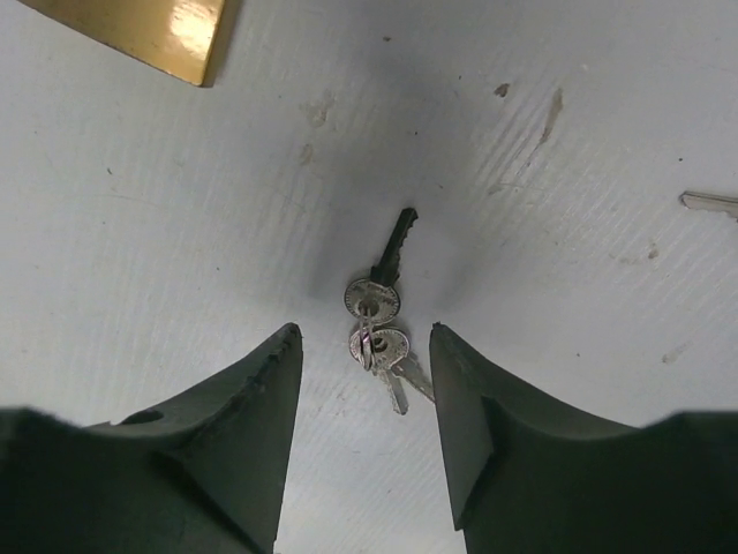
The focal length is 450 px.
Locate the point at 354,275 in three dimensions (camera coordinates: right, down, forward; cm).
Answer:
(-0.6, -0.2, 15.5)

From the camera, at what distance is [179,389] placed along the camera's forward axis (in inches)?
7.21

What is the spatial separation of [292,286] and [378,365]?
0.144 feet

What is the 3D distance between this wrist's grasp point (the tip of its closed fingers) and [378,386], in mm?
35

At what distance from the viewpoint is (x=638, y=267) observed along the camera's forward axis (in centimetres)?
14.6

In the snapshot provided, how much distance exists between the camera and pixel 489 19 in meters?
0.12

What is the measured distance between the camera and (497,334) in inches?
6.33

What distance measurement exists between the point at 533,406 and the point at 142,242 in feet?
0.45

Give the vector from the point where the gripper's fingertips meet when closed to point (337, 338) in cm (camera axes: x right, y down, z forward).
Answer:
(-1.1, 0.4, 1.7)

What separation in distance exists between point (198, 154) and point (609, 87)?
0.12 m

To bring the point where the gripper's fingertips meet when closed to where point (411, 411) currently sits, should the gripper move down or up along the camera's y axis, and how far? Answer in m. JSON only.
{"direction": "down", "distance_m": 0.035}

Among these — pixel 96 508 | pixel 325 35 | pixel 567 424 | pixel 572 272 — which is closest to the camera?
pixel 96 508

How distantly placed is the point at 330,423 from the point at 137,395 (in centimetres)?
8.1

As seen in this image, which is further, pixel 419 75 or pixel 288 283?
pixel 288 283

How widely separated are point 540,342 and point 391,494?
0.323 feet

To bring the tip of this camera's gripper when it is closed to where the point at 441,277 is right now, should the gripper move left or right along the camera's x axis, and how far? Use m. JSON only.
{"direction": "right", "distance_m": 0.025}

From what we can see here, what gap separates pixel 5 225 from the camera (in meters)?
0.16

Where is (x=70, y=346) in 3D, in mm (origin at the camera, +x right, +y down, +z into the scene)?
(-120, 27, 178)

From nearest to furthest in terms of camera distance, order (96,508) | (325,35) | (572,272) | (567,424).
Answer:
1. (96,508)
2. (567,424)
3. (325,35)
4. (572,272)

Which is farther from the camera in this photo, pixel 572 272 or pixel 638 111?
pixel 572 272

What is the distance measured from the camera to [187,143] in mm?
139

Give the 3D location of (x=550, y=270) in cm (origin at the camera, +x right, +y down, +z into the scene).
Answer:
(6.0, -0.3, 14.9)

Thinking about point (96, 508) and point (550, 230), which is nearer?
point (96, 508)

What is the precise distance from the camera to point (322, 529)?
214 millimetres

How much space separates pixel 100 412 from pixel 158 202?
0.10 meters

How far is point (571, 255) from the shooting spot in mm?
146

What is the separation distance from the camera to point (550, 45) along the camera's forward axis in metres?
0.12
